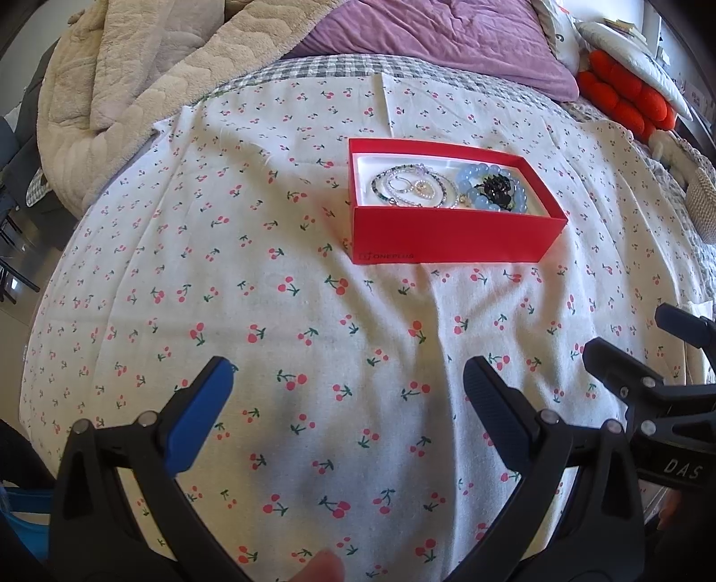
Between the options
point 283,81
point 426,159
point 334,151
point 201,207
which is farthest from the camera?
point 283,81

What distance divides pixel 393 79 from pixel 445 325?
0.358 m

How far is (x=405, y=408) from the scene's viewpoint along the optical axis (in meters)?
0.153

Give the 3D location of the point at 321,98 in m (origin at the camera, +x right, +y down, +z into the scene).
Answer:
(-0.033, -0.255, 0.322)

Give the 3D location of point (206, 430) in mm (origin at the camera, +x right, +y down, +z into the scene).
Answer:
(-49, 51, 77)

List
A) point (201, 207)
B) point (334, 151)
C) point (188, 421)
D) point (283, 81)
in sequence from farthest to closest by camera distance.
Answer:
point (283, 81) > point (334, 151) > point (201, 207) > point (188, 421)

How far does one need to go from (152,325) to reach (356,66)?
0.470 m

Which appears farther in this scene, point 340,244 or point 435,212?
point 340,244

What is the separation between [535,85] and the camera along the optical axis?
432 millimetres

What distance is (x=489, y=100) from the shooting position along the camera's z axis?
0.328 meters

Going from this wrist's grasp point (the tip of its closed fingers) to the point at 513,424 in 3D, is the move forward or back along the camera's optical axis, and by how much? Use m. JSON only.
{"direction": "back", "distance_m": 0.066}

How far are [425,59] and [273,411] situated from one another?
0.673m

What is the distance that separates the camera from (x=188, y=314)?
0.612ft

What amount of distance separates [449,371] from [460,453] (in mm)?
55

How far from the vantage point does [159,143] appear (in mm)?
329

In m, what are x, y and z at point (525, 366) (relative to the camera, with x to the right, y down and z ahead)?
(0.130, 0.062, 0.162)

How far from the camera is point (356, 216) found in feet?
0.553

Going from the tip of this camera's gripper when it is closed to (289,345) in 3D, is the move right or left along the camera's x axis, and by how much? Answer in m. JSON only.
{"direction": "left", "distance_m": 0.036}

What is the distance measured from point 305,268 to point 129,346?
0.549 ft

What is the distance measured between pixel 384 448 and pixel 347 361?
0.060 meters

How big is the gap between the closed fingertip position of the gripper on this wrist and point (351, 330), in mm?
50

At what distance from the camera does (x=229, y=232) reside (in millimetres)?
224

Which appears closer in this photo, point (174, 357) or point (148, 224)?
point (174, 357)

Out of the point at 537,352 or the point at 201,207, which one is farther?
the point at 201,207

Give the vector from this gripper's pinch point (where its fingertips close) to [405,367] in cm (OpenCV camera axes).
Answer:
(3.8, 2.0, 3.8)

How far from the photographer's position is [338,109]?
32.1 centimetres

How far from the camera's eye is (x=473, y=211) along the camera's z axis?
0.165 m
